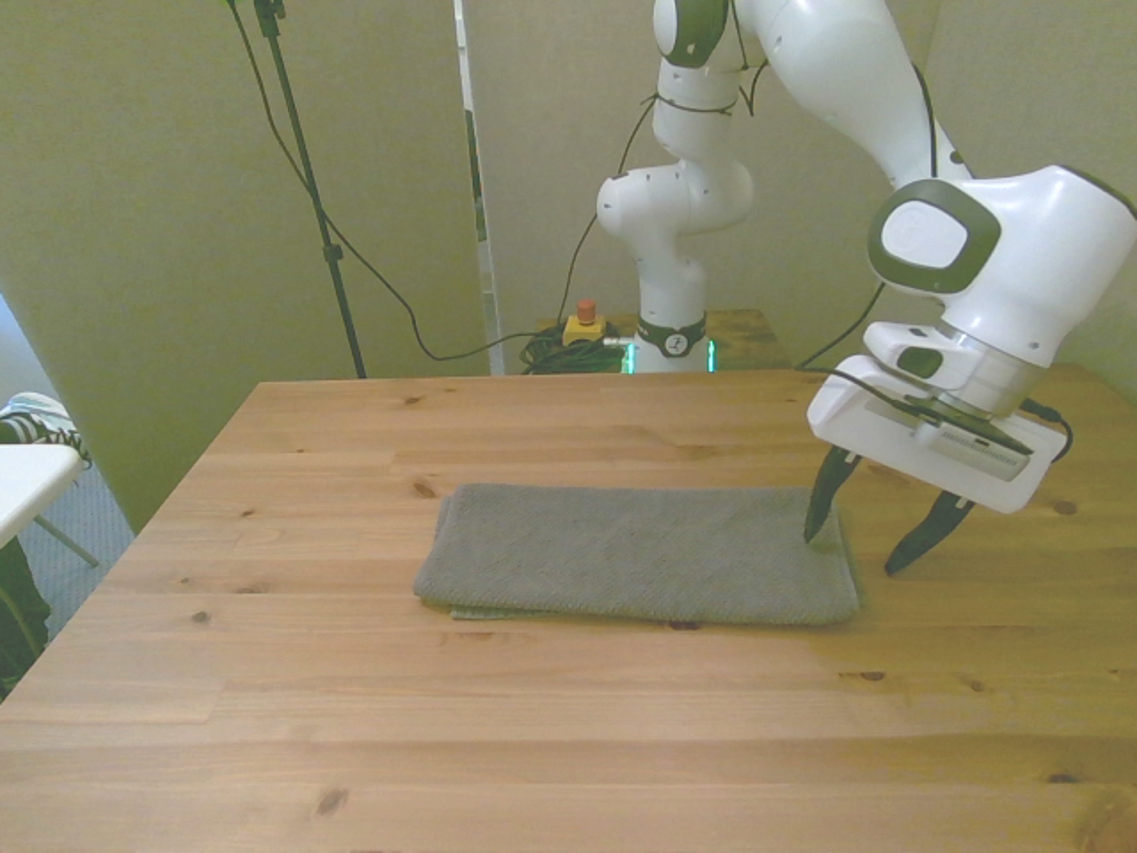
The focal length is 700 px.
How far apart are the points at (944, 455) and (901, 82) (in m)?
0.351
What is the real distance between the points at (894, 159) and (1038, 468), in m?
0.326
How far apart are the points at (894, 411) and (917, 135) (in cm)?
29.1
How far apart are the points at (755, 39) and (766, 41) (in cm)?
9.4
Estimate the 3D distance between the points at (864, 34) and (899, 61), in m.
0.046
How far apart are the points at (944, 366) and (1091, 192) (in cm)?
14.8
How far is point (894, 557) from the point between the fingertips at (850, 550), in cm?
4.1
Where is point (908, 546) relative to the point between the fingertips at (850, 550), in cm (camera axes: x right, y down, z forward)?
4.6, -0.6, -1.6
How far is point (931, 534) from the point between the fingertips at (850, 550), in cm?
7.0
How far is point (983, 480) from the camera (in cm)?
58.8
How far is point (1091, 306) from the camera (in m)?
0.512
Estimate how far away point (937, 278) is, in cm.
54.7
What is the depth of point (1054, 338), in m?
0.521
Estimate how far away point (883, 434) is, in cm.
58.4
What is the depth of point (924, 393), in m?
0.557
